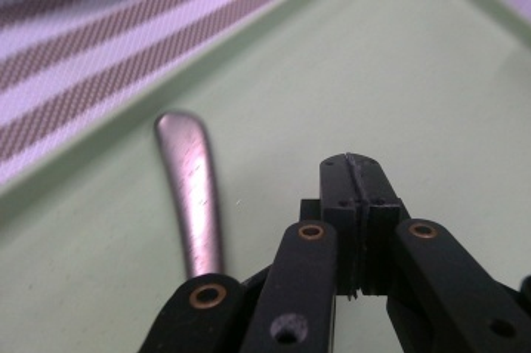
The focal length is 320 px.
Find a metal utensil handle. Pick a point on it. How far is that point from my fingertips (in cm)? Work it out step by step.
Where the fingertips would meet: pixel (342, 195), depth: about 11.2 cm
Metal utensil handle: pixel (194, 192), depth: about 11.3 cm
Ahead = object depth - fingertip depth = 11.3 - 11.2 = 0.1 cm
Right of the fingertips: about -5.2 cm
Down from the fingertips: about -0.1 cm
Distance = sqrt(ahead^2 + right^2 + down^2) = sqrt(0.1^2 + (-5.2)^2 + (-0.1)^2) = 5.2 cm
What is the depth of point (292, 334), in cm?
4.8
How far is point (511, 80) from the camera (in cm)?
20.1
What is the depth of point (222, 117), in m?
0.129
